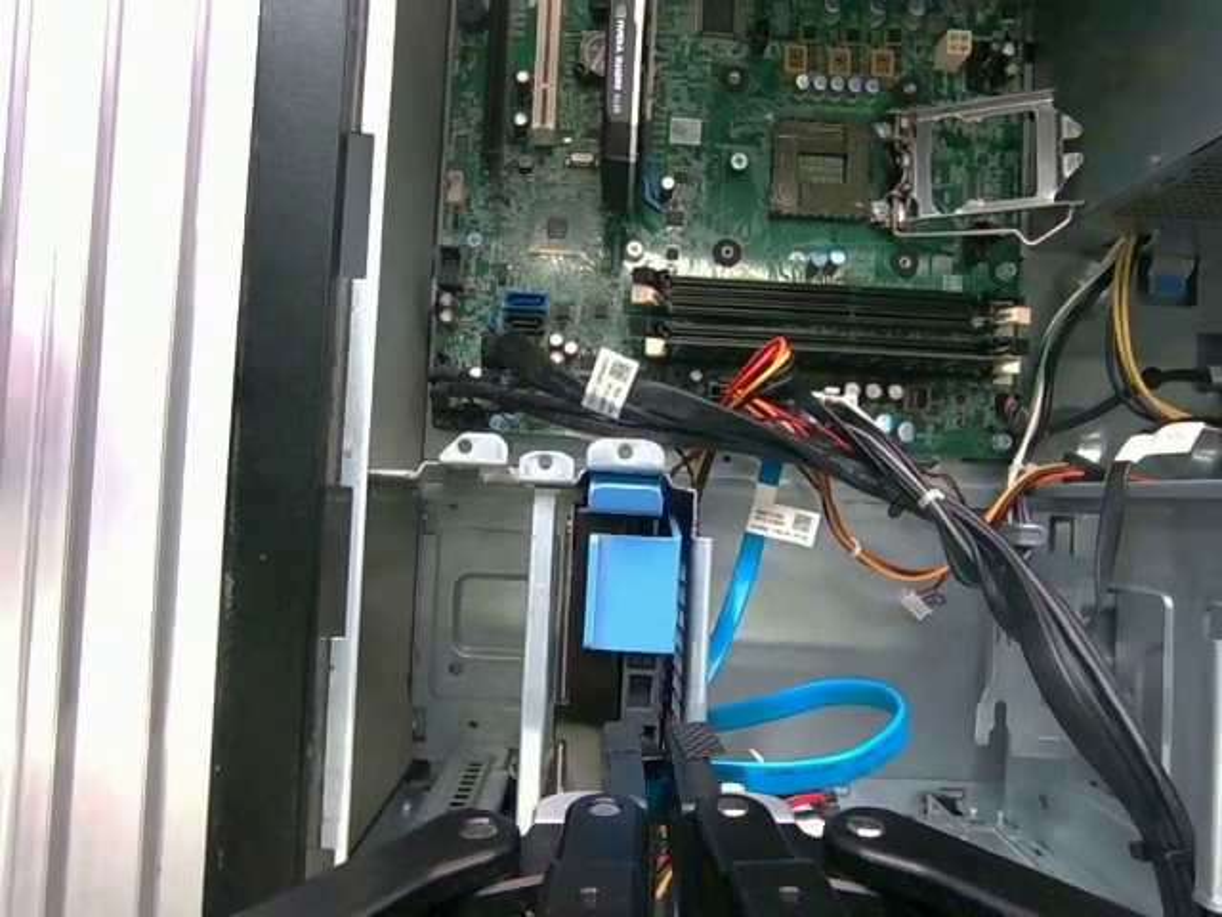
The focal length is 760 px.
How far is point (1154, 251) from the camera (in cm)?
32.0
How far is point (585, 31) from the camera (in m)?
0.317
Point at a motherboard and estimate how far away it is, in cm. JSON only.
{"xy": [673, 176], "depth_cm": 31.7}
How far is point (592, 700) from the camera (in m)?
0.175
